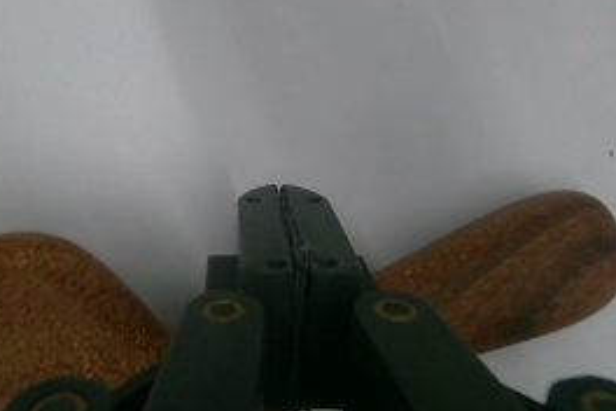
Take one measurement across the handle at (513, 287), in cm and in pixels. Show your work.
Actual span ~ 2.6 cm
Endpoints: (480, 220), (537, 335)
Span in the image = sqrt((537 - 480)**2 + (335 - 220)**2) = 128 px
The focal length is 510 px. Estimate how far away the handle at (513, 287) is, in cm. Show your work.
Distance from the camera = focal length * actual span / span in the image = 510 * 2.6 / 128 = 10.4 cm
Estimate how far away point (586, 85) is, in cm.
13.1
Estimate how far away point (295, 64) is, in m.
0.125
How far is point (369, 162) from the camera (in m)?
0.125
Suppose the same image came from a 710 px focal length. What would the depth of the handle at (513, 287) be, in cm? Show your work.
Distance from the camera = focal length * actual span / span in the image = 710 * 2.6 / 128 = 14.4 cm
